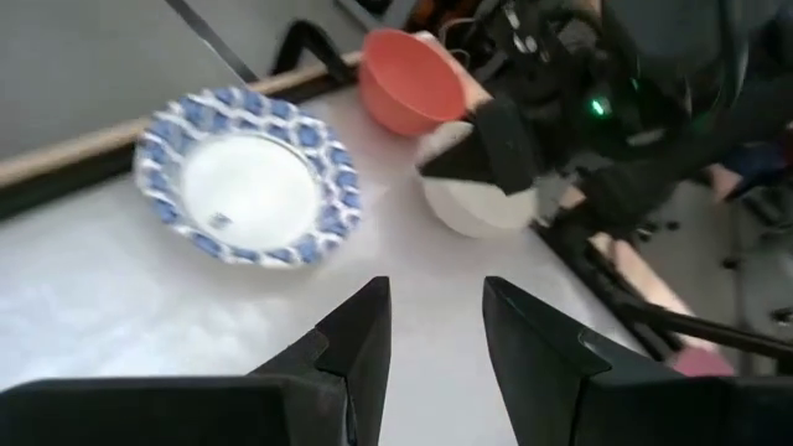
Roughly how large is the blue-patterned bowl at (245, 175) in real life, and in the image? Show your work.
Actual size ≈ 18.1 cm
Edges: (152, 121), (347, 235)
Apparent size = sqrt((347 - 152)^2 + (235 - 121)^2) = 226 px
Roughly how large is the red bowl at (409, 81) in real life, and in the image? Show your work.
Actual size ≈ 14.4 cm
Edges: (381, 30), (431, 131)
Apparent size = sqrt((431 - 381)^2 + (131 - 30)^2) = 113 px
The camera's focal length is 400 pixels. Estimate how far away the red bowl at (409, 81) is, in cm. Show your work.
Distance from the camera = focal length * actual size / apparent size = 400 * 14.4 / 113 = 51.0 cm
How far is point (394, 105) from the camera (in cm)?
46.4
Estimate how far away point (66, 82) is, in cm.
118.4
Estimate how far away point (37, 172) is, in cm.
28.6
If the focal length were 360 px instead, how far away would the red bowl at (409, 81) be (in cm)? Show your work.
Distance from the camera = focal length * actual size / apparent size = 360 * 14.4 / 113 = 45.9 cm
